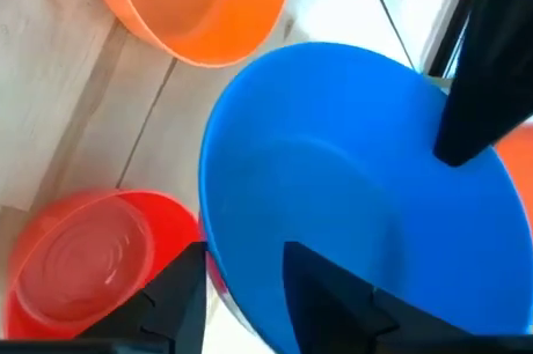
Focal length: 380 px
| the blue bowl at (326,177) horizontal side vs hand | Right |
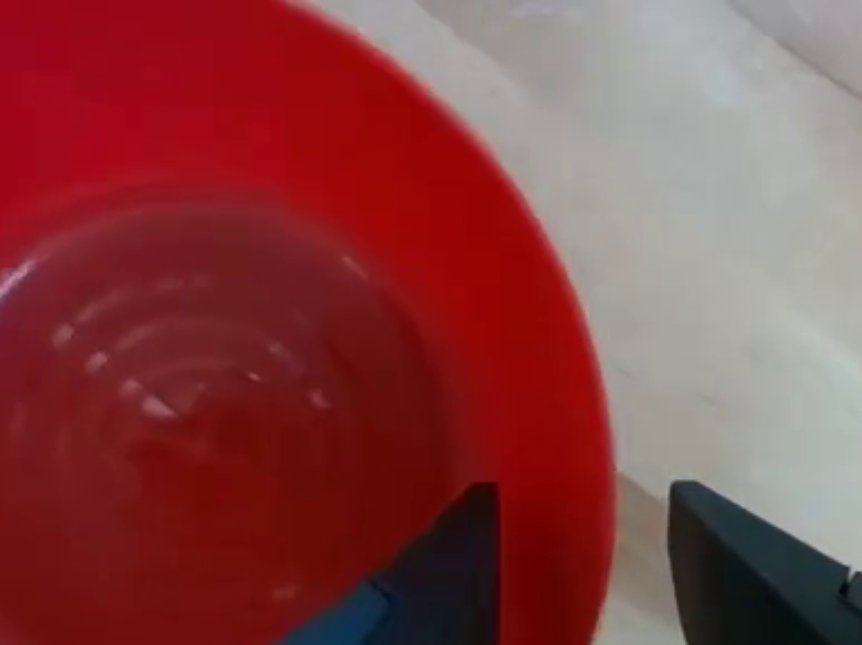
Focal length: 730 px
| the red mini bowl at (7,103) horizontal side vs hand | Left |
